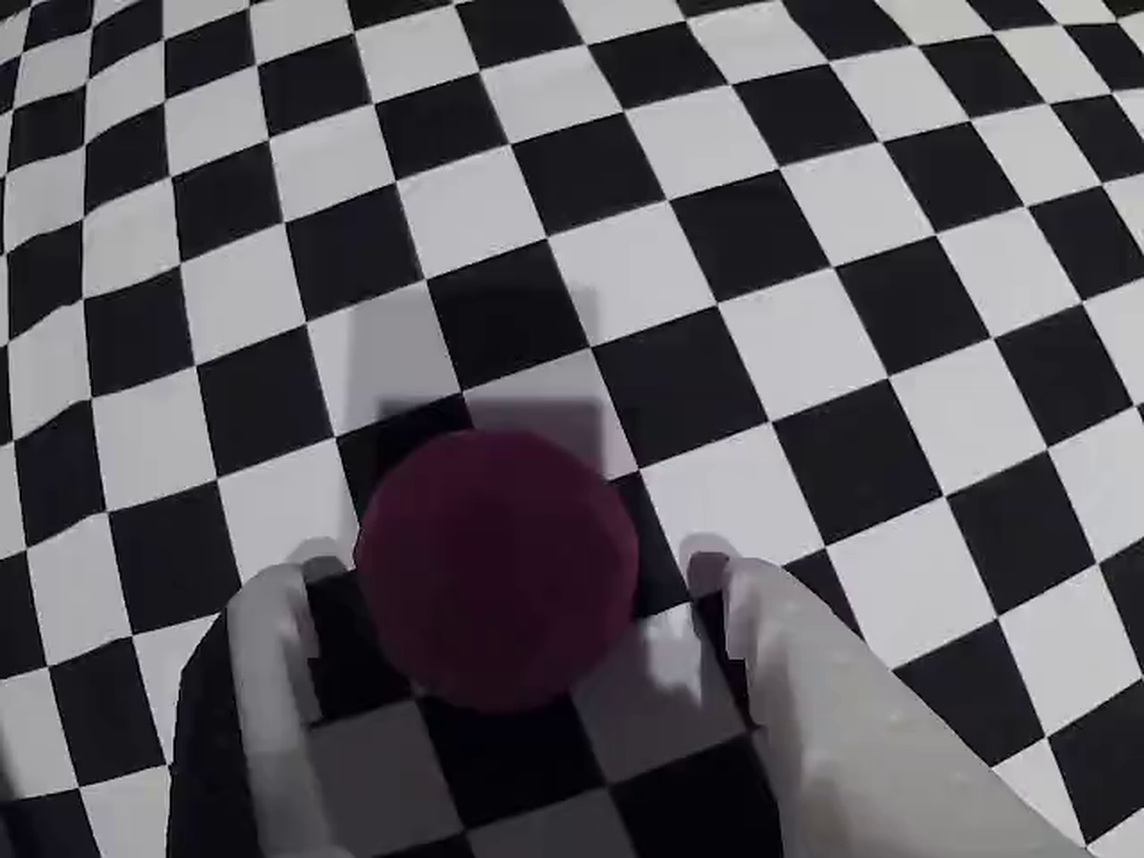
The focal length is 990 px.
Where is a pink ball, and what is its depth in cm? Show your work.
Position in the image: (497, 549)
Edge pixels: (395, 469), (593, 666)
Apparent span = sqrt((593 - 395)**2 + (666 - 469)**2) = 279 px
True span ~ 3.2 cm
Depth = focal length * true span / apparent span = 990 * 3.2 / 279 = 11.4 cm
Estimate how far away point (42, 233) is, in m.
0.15
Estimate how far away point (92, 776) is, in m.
0.12
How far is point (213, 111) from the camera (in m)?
0.17
